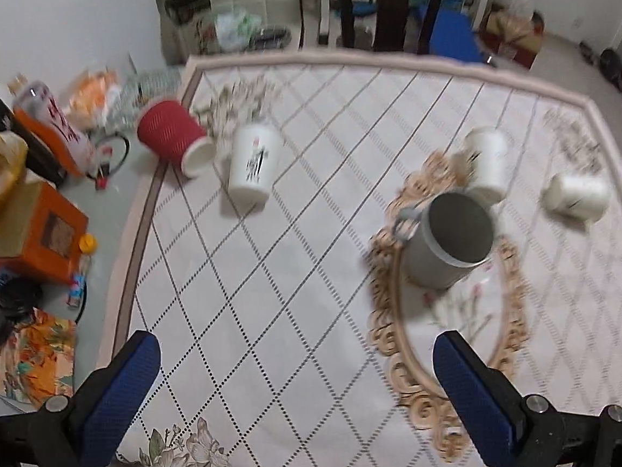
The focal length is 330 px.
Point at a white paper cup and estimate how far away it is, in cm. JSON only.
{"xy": [258, 143], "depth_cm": 40.0}
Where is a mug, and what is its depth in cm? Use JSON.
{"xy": [453, 238], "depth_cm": 33.7}
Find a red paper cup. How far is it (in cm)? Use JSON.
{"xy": [167, 128], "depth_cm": 41.5}
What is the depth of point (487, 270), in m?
0.372
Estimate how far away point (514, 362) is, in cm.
32.1
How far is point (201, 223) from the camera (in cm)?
43.2
